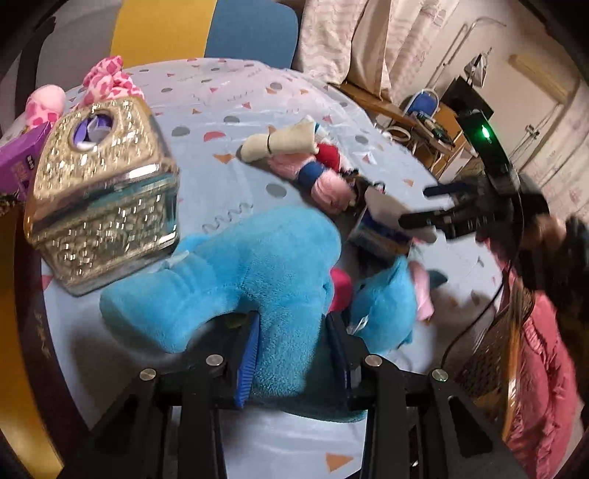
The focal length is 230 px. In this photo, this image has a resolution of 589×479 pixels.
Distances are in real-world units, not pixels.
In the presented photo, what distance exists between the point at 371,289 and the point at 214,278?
117 mm

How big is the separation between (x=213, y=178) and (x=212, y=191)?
0.023m

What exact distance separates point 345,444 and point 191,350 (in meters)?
0.147

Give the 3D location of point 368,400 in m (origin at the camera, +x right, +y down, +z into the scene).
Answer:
(0.026, 0.049, 0.063)

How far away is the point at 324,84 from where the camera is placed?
644mm

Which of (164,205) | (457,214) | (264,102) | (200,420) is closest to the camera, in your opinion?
(200,420)

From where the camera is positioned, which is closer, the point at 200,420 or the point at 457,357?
the point at 200,420

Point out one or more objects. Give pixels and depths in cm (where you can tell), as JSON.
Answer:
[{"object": "glittery gold box", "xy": [99, 206]}, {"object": "blue plush toy", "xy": [236, 265], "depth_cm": 12.2}, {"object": "patterned tablecloth", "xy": [228, 96], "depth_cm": 39.1}]

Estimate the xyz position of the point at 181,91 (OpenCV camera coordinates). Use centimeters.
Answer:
(-25.8, -38.4, 37.3)

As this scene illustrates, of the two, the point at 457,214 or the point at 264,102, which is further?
the point at 264,102

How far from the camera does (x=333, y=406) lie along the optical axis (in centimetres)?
8.4

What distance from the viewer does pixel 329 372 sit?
9.2 centimetres

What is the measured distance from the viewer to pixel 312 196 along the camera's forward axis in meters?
0.281

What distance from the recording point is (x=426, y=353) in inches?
8.17

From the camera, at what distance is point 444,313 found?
0.827 ft

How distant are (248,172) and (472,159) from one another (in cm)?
242.8

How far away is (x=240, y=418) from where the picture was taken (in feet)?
0.429

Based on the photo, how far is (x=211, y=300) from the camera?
0.116m
